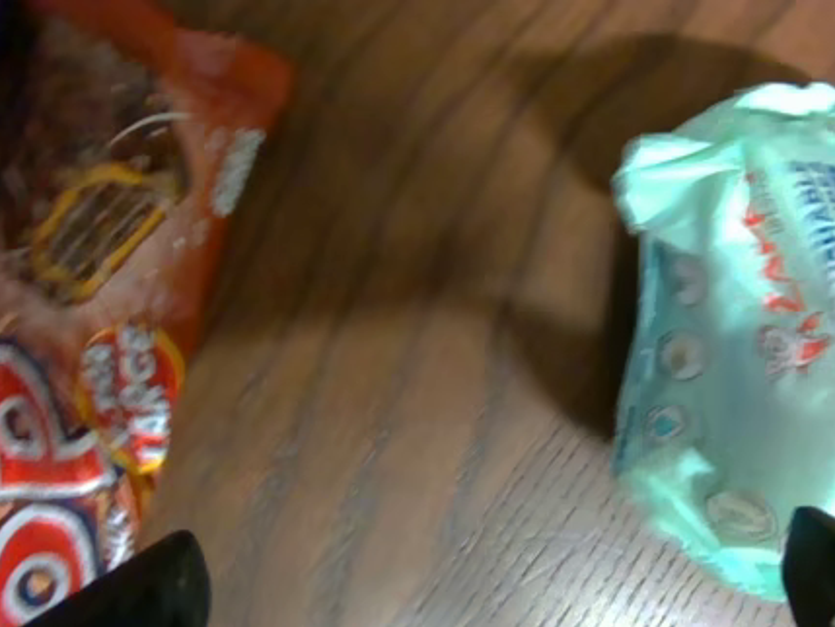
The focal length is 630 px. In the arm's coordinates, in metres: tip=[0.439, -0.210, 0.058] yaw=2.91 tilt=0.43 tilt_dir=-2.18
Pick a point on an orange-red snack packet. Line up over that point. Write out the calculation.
Orange-red snack packet: pixel (154, 98)
Going straight down, the gripper lands at: (437, 480)
Offset right in the picture ≈ -0.059 m
Offset up in the picture ≈ 0.084 m
Picture right, in the arm's axes = (cos(yaw), sin(yaw)) = (cos(2.91), sin(2.91)) = (-0.973, 0.230)
Picture up, in the arm's axes = (-sin(yaw), cos(yaw)) = (-0.230, -0.973)
Move = offset right * picture right + offset up * picture up = -0.059 * (-0.973, 0.230) + 0.084 * (-0.230, -0.973) = (0.038, -0.095) m
New position = tip + move = (0.439, -0.210) + (0.038, -0.095) = (0.477, -0.305) m
Length of the move = sqrt(0.038^2 + (-0.095)^2) = 0.102 m
Lined up before moving (within 0.02 m)? 0.102 >= 0.02, so no
